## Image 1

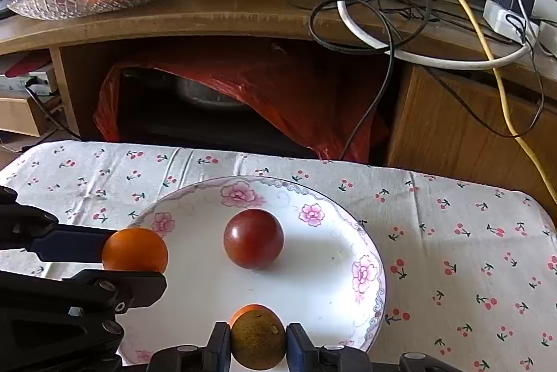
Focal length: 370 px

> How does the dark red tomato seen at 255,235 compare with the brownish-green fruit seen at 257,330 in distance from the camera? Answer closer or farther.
farther
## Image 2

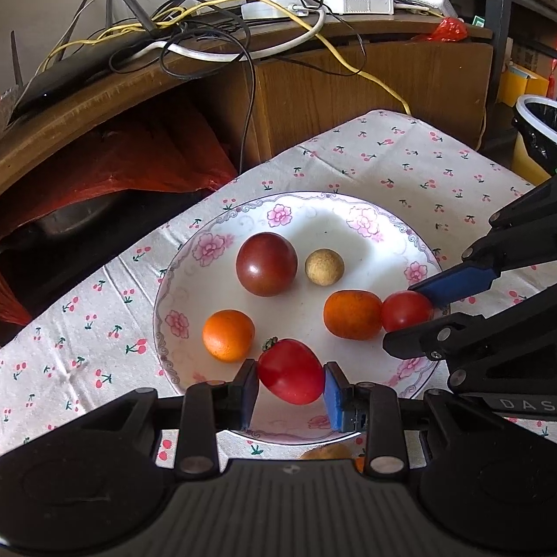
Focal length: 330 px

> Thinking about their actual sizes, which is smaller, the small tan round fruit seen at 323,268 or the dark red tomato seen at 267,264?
the small tan round fruit
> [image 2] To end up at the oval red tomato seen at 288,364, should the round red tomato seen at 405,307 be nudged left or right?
left
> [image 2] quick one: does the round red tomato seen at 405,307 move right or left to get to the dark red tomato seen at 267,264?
left
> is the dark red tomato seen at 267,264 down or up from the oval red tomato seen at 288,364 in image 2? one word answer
up
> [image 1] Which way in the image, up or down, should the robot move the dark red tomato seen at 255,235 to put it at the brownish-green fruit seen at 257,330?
down
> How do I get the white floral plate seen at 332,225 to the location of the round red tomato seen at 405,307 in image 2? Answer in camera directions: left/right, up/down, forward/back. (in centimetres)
right 2.8 centimetres; down 6.0 centimetres; back 8.2 centimetres
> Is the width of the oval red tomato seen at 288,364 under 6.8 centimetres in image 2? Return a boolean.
true
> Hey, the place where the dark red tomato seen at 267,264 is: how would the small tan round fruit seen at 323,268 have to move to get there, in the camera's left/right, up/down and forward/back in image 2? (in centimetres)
left 3.6 centimetres; up 0.2 centimetres; back 0.8 centimetres
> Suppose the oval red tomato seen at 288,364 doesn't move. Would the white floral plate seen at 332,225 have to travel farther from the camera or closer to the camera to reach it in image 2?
closer
